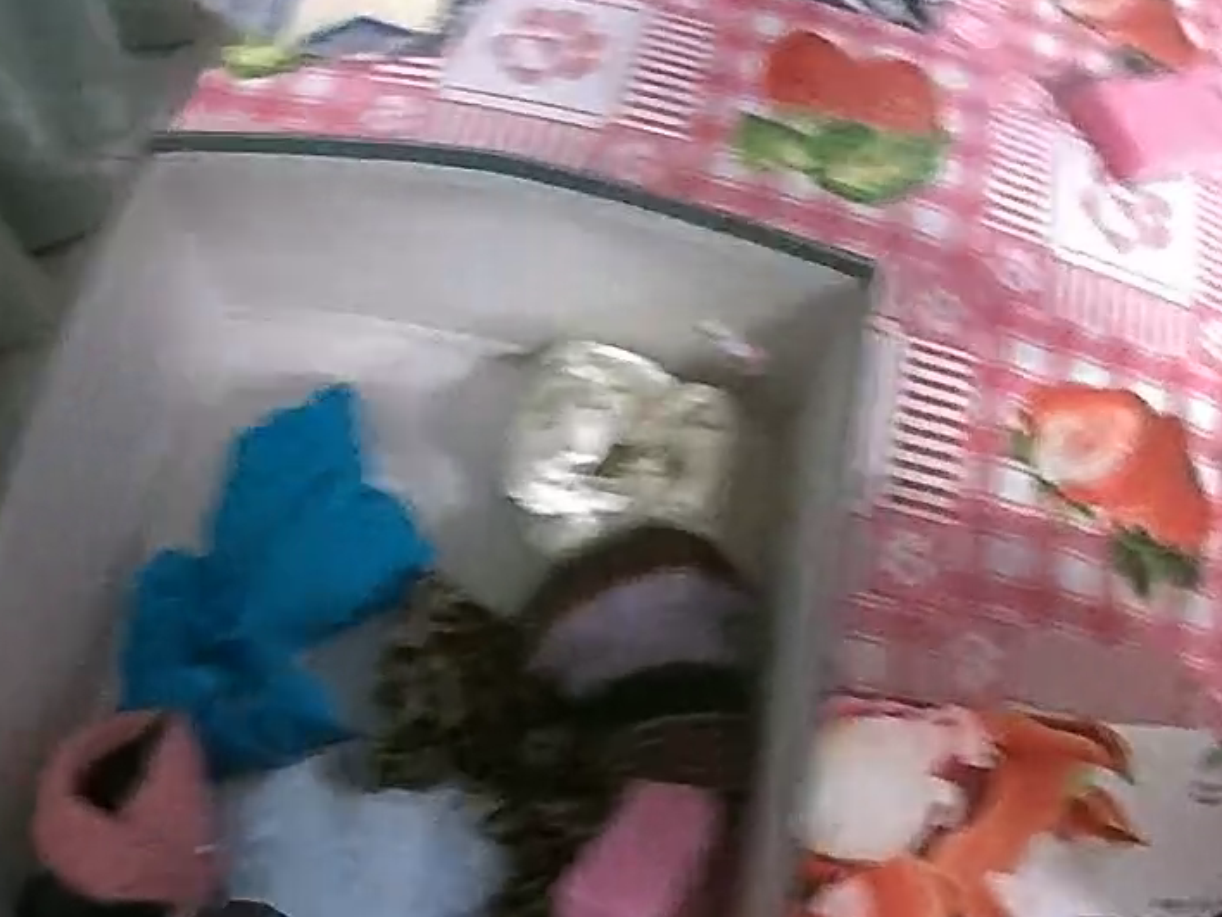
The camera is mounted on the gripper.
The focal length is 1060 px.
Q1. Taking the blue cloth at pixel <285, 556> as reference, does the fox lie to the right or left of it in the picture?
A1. Right

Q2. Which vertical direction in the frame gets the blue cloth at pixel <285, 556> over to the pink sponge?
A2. Up

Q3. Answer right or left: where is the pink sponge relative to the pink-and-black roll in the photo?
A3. Right

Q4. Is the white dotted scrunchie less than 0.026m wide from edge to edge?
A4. No

